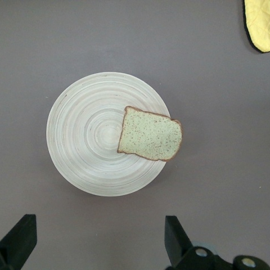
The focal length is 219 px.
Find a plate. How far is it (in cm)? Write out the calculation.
Position in the image: (86, 135)
Opposite edges: (101, 196), (111, 72)
Size in pixels = √((111 − 101)² + (196 − 72)²) = 124 px
Actual size ≈ 30.5 cm
Depth = focal length × actual size ÷ size in pixels = 219 × 30.5 ÷ 124 = 53.9 cm
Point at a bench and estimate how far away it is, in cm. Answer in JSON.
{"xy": [1, 67], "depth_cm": 52.0}
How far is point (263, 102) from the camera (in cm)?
53.6
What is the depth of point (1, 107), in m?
0.536
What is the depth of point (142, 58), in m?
0.521
